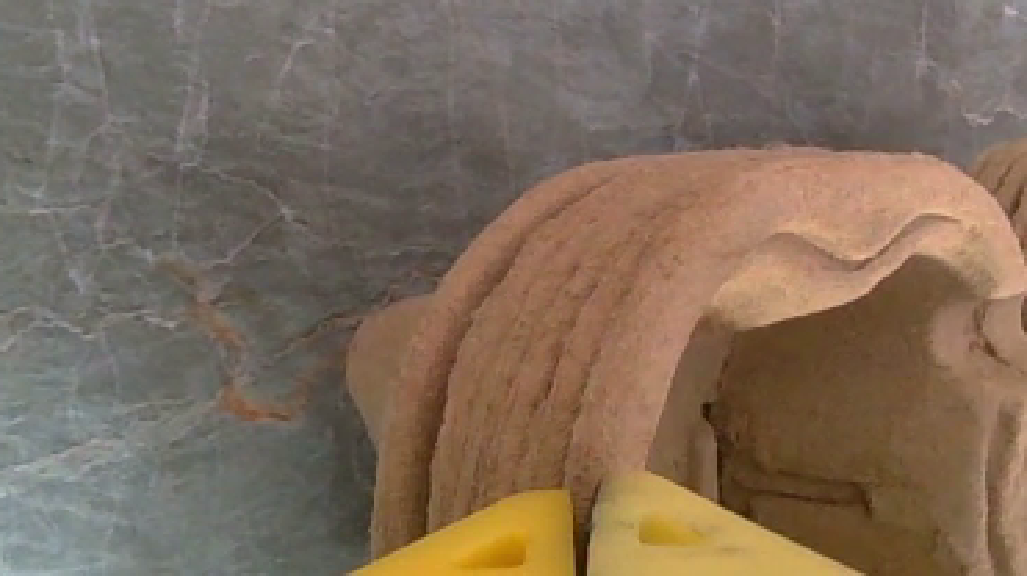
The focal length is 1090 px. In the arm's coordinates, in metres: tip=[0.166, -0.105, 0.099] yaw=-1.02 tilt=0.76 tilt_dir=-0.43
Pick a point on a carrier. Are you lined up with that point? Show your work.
Carrier: at (657, 275)
Going straight down, the gripper lands at: (454, 460)
Error right in the picture ≈ 0.016 m
Error up in the picture ≈ 0.020 m
Picture right, in the arm's axes = (cos(yaw), sin(yaw)) = (cos(-1.02), sin(-1.02)) = (0.523, -0.852)
Picture up, in the arm's axes = (-sin(yaw), cos(yaw)) = (0.852, 0.523)
Move = error right × picture right + error up × picture up = 0.016 × (0.523, -0.852) + 0.020 × (0.852, 0.523) = (0.025, -0.003) m
Target = tip + move = (0.166, -0.105) + (0.025, -0.003) = (0.191, -0.108) m
Distance to move = √(0.025² + (-0.003)²) = 0.025 m
Lined up (within 0.02 m)? 0.025 ≥ 0.02, so no
